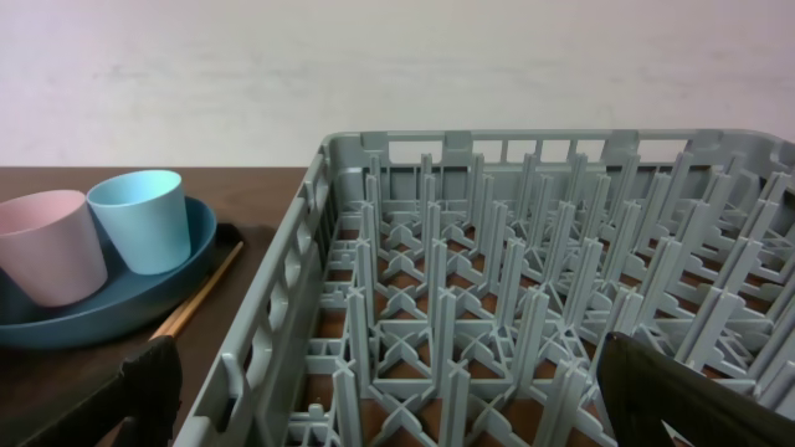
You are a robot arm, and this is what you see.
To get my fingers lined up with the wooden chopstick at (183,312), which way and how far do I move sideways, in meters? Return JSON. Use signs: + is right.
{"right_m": -0.178}
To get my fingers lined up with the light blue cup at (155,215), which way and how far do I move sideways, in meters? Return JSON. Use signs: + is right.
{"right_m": -0.207}
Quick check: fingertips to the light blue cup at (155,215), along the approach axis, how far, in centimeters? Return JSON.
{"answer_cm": 24.4}
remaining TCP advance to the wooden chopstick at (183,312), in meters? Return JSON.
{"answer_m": 0.201}
